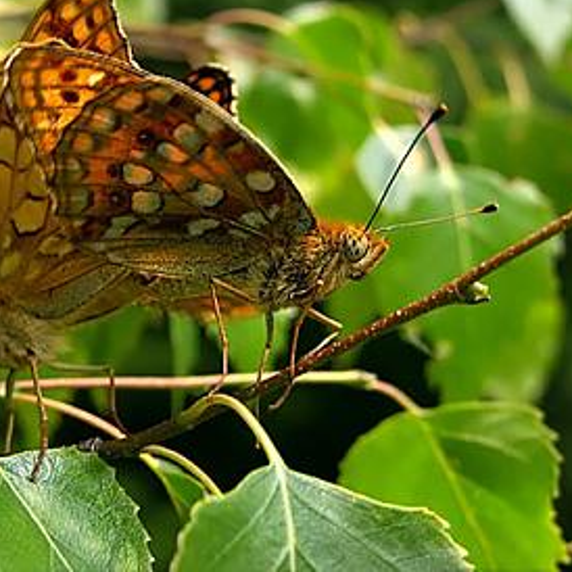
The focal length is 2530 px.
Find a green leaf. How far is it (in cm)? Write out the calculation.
Position in the image: (516, 287)
Edge pixels: (447, 172), (508, 397)
Apparent span = √((508 − 447)² + (397 − 172)²) = 233 px
Real span ≈ 3.1 cm
Depth = focal length × real span ÷ apparent span = 2530 × 3.1 ÷ 233 = 33.7 cm
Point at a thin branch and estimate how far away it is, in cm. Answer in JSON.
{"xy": [109, 383], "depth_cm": 26.4}
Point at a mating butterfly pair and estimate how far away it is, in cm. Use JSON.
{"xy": [126, 193], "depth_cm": 26.1}
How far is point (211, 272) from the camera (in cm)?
26.9
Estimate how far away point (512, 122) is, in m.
0.41
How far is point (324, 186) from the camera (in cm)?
39.3
